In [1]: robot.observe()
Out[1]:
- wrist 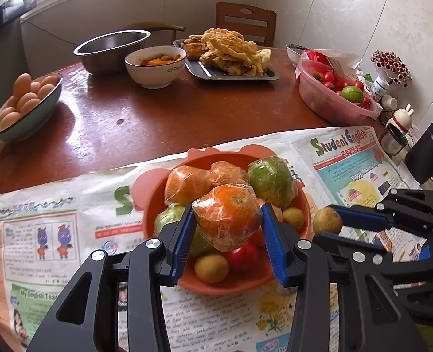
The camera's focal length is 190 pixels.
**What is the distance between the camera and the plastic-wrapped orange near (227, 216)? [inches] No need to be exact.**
4 inches

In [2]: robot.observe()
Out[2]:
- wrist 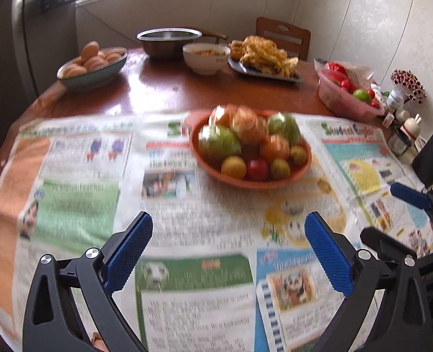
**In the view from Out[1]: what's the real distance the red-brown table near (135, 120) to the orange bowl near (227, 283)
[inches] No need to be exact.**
10 inches

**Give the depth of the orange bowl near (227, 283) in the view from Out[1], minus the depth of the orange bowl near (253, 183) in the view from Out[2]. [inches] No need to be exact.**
-2 inches

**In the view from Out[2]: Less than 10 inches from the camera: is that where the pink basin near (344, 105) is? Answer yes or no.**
No

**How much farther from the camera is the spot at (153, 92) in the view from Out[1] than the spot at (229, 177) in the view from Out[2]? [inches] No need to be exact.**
4 inches

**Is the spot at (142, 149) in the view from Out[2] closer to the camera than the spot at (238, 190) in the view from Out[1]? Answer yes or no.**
No

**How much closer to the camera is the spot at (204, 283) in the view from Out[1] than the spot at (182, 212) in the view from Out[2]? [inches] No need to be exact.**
2 inches

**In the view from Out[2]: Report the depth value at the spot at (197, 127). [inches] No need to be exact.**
9 inches

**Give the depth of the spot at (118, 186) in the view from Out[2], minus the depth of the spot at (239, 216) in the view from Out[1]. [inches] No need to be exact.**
3 inches

